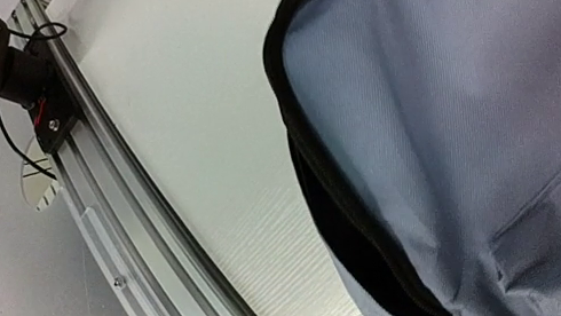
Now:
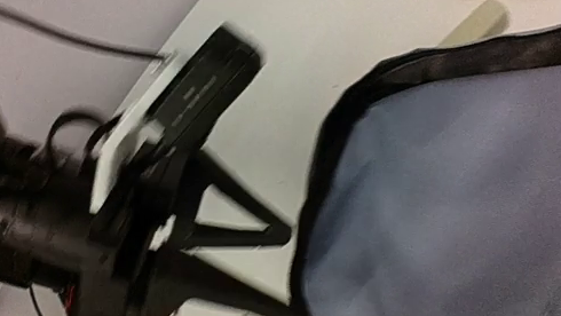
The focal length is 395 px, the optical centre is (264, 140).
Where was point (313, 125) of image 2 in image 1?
out of view
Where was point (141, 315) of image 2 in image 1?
moved
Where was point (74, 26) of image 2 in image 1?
out of view
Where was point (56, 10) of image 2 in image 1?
out of view
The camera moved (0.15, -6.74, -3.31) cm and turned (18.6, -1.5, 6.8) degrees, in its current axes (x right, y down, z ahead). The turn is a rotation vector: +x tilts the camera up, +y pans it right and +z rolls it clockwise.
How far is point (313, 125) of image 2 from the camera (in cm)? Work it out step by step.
Same point in image 1: out of view, so can't triangulate
Depth by eye ≈ 40.8 cm
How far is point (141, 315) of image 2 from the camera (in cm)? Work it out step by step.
Same point in image 1: it moved, so can't triangulate
Depth by eye ≈ 14.4 cm
